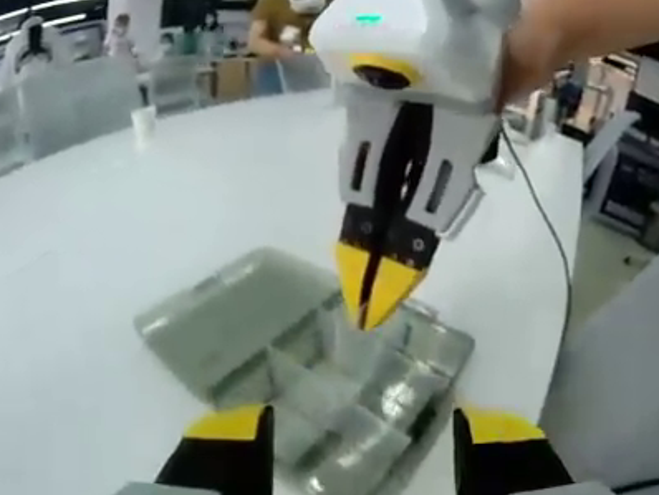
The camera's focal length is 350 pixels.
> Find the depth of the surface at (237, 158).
690 mm or so.
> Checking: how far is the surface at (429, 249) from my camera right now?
That's 165 mm.
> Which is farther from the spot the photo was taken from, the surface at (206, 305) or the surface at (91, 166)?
Farther: the surface at (91, 166)
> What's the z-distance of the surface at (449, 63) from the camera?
It's about 104 mm away.
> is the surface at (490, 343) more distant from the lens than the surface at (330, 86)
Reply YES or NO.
NO
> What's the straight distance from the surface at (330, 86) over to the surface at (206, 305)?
That's roughly 1580 mm.
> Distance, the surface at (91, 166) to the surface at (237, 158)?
~371 mm
